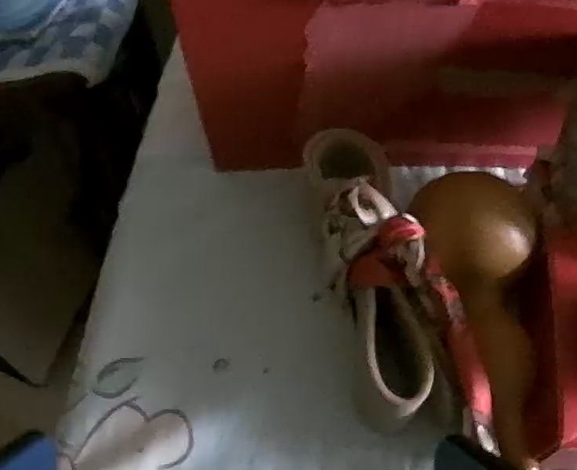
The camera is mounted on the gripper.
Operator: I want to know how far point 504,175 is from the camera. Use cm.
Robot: Around 29.6 cm.
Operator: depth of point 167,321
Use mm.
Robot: Looks like 266 mm.
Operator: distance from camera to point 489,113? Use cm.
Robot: Its depth is about 26.5 cm.
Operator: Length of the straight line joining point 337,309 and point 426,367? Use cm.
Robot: I'd say 6.7 cm.
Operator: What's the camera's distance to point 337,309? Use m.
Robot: I'd estimate 0.262 m.
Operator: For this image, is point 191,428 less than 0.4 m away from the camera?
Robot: yes
